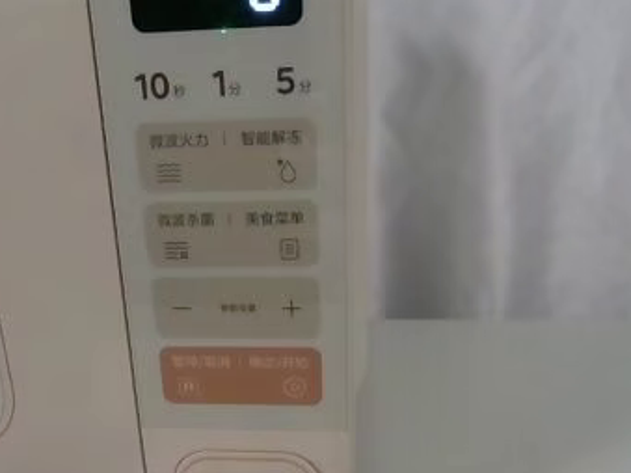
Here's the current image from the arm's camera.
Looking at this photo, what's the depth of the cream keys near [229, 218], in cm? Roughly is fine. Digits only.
25
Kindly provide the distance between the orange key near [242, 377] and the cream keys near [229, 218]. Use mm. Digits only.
59
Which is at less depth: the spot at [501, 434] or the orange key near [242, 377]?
orange key near [242, 377]
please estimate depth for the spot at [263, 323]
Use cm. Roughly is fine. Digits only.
26
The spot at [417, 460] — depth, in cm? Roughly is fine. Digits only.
36
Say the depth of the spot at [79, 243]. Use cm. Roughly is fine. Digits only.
25
